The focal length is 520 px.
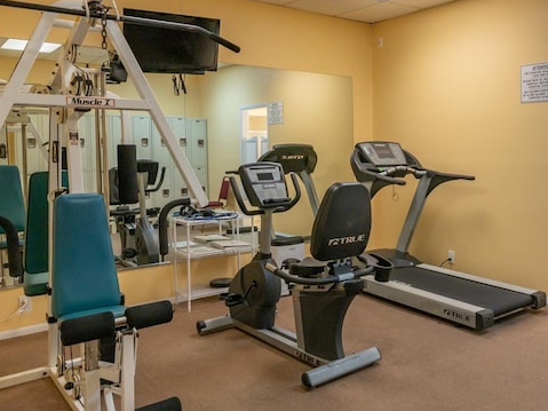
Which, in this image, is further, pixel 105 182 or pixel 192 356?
pixel 192 356

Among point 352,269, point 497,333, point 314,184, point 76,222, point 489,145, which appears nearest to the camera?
point 76,222

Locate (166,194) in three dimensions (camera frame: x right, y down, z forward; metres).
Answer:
(-1.03, -0.11, 5.08)

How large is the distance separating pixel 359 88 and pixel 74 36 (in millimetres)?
4050

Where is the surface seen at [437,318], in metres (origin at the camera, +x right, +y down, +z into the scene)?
(1.33, 0.92, 4.13)

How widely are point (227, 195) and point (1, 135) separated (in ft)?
6.78

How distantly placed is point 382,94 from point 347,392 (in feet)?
12.9

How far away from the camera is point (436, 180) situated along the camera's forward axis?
4.93 metres

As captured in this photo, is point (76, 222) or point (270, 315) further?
point (270, 315)

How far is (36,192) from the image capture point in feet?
10.2

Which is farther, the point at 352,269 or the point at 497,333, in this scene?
the point at 497,333

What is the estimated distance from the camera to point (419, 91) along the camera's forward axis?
549 centimetres

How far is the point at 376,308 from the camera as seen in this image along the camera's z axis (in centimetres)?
452

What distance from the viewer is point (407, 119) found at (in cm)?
564

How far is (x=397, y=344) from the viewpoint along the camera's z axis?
3644 millimetres

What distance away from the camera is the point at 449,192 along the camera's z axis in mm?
5218

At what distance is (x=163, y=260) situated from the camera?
4774mm

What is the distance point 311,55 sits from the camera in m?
5.56

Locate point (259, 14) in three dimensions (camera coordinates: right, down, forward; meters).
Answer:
(-0.14, -1.87, 5.14)

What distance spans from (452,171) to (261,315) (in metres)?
2.63

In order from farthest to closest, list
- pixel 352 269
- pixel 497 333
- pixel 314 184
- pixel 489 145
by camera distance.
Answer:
pixel 314 184 > pixel 489 145 > pixel 497 333 > pixel 352 269

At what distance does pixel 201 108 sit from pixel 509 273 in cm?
331

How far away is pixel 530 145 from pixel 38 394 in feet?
13.8
